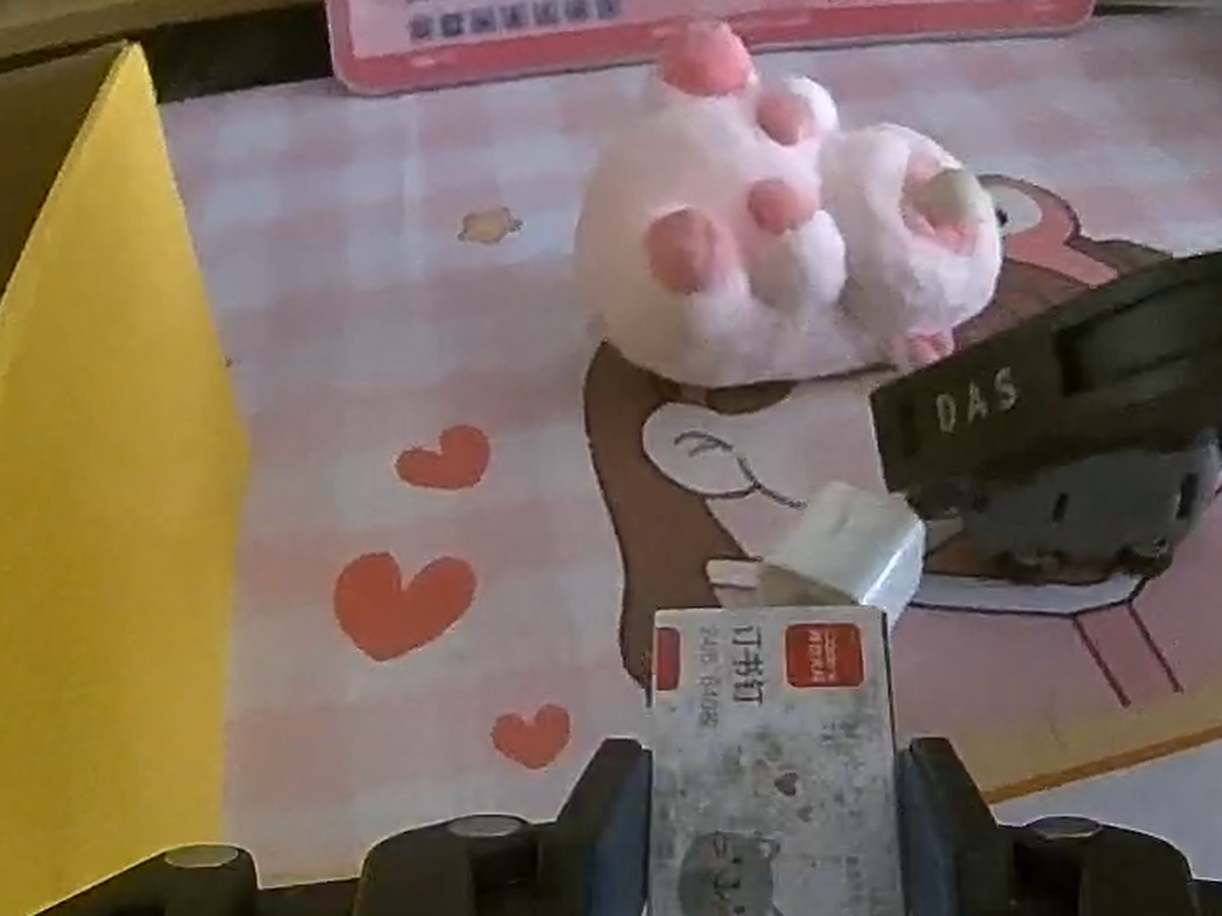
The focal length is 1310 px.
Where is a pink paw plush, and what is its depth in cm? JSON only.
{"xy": [757, 238], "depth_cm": 30.8}
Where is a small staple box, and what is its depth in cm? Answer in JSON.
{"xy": [777, 909], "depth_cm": 12.7}
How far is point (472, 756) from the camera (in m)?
0.263
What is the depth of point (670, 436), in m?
0.337
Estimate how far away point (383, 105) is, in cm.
47.5
